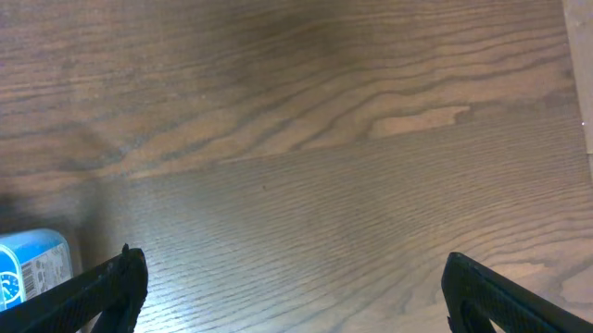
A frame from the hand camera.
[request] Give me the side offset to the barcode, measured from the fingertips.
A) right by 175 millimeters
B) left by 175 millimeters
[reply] B)
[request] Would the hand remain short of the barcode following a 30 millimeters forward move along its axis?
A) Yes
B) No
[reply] A)
